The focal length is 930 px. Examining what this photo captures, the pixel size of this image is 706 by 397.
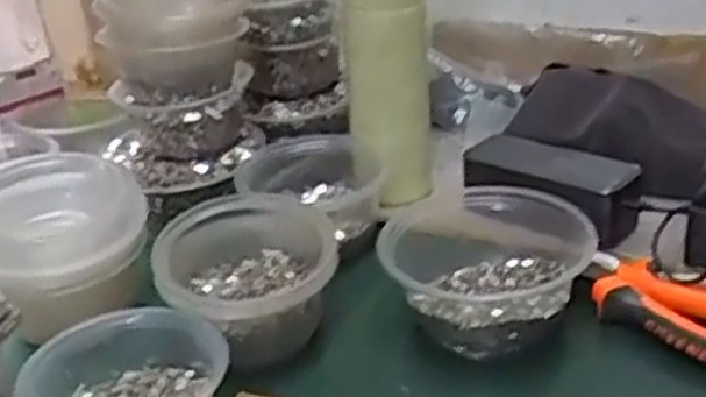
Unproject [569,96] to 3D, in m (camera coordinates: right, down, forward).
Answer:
(0.177, -0.084, 0.762)

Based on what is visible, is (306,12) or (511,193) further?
(306,12)

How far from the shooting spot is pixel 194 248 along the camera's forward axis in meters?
0.667

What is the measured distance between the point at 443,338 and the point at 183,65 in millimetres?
289

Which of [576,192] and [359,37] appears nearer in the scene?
[576,192]

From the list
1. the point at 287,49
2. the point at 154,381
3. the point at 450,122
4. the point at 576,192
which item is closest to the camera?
the point at 154,381

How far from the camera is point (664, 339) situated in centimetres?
56.5

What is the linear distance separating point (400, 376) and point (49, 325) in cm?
24.3

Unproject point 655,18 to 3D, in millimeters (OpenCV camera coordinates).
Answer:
(334, -199, 1027)

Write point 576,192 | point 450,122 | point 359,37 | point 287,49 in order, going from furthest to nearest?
1. point 450,122
2. point 287,49
3. point 359,37
4. point 576,192

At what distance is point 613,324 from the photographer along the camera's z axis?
585 millimetres

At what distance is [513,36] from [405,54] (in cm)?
15.1

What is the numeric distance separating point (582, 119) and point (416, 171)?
0.476 ft

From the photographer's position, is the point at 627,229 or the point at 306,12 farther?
the point at 306,12

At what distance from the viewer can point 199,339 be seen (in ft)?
1.804

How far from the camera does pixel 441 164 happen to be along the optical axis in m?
0.806

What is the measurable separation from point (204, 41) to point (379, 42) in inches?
5.22

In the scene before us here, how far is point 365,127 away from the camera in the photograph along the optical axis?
747 mm

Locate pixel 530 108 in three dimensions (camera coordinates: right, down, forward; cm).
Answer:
(15.1, -7.6, 79.0)

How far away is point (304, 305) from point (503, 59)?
1.230ft

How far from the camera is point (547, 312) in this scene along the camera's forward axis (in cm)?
58.1

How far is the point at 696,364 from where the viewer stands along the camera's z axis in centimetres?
55.3

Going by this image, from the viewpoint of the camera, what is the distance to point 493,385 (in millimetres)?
577
